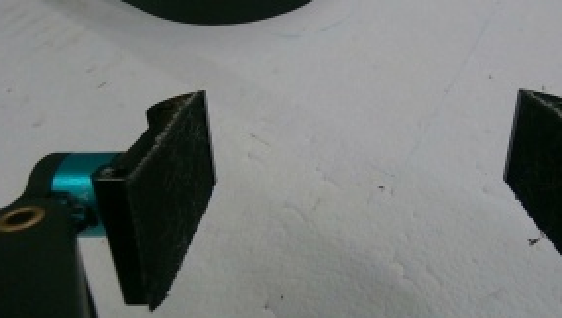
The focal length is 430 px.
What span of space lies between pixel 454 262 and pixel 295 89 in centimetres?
10.7

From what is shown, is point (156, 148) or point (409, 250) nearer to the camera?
point (156, 148)

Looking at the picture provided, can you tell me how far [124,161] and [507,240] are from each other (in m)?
0.135

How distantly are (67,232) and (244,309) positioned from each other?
0.295ft

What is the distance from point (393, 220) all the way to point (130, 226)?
11.0 cm

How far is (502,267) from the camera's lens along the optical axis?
0.144 metres

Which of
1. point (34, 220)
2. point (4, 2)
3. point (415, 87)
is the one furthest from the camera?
point (4, 2)

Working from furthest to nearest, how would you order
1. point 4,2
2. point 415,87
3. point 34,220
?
point 4,2
point 415,87
point 34,220

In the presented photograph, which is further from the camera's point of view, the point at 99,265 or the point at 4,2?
the point at 4,2

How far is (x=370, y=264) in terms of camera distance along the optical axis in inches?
5.91

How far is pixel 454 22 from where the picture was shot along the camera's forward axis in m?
0.230

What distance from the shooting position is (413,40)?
0.222m

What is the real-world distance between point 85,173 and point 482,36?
21.3cm

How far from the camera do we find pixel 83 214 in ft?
0.263

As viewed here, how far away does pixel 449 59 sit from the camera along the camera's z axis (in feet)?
0.693

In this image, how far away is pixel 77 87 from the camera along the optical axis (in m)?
0.218

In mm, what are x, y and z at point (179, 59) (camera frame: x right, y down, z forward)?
(-52, -52, 226)

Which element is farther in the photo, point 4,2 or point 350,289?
point 4,2

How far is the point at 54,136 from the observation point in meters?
0.199

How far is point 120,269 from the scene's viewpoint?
0.250ft

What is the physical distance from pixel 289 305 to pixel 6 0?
0.834 ft

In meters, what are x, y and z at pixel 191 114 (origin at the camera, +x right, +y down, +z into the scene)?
(-0.020, -0.010, 0.101)

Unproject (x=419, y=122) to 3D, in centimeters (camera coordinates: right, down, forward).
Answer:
(6.3, -1.6, 18.7)
